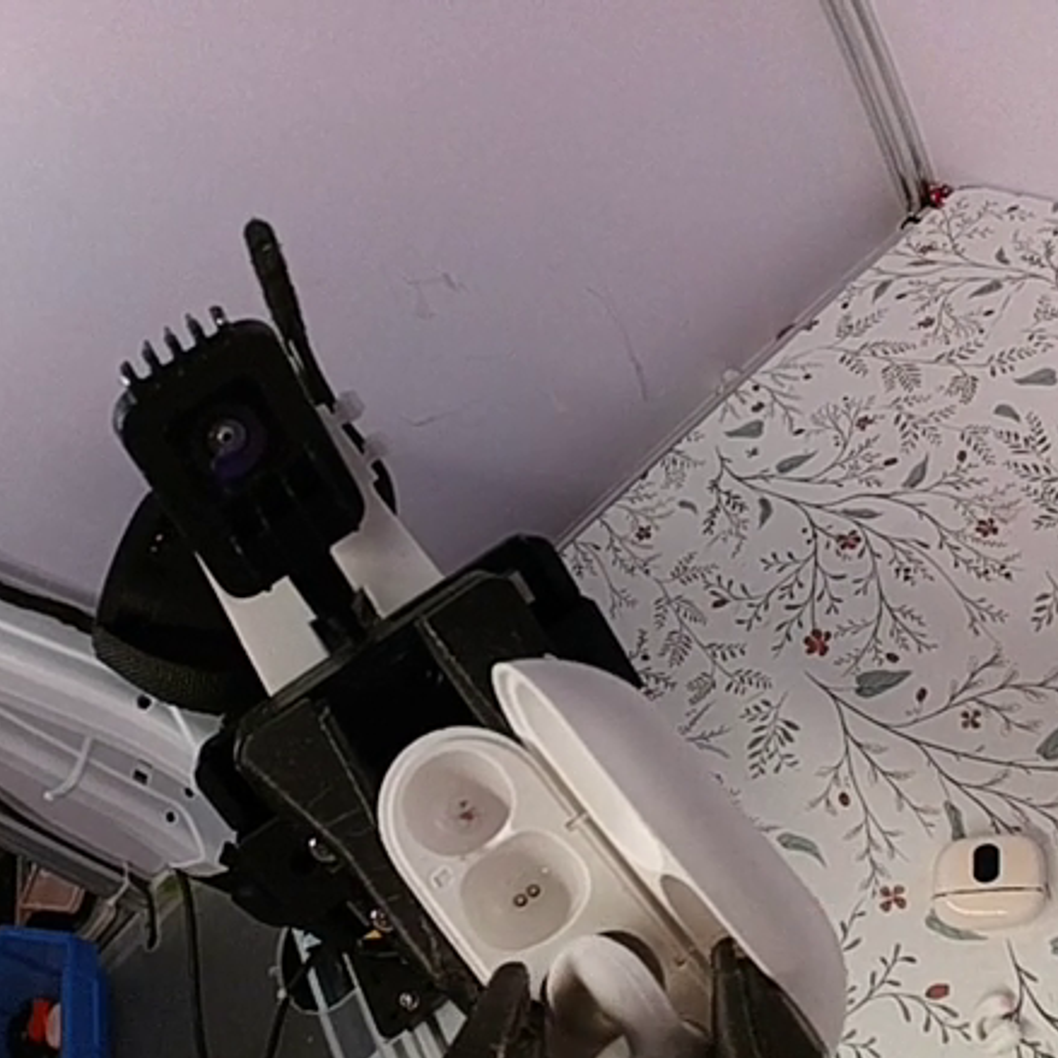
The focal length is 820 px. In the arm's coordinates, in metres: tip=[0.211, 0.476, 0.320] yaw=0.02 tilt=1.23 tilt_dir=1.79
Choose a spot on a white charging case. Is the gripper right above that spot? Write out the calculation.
White charging case: at (594, 825)
Spot straight below the gripper: (625, 993)
Gap right in the image: about 0.000 m
Gap up in the image: about 0.020 m
Image right, in the arm's axes = (cos(yaw), sin(yaw)) = (cos(0.02), sin(0.02)) = (1.000, 0.020)
Image up, in the arm's axes = (-sin(yaw), cos(yaw)) = (-0.020, 1.000)
Move = gap right * image right + gap up * image up = 0.000 * (1.000, 0.020) + 0.020 * (-0.020, 1.000) = (0.000, 0.020) m
Goal = tip + move = (0.211, 0.476) + (0.000, 0.020) = (0.211, 0.496) m
Distance to move = sqrt(0.000^2 + 0.020^2) = 0.02000 m
Lined up (within 0.02 m)? 0.02000 >= 0.02, so no
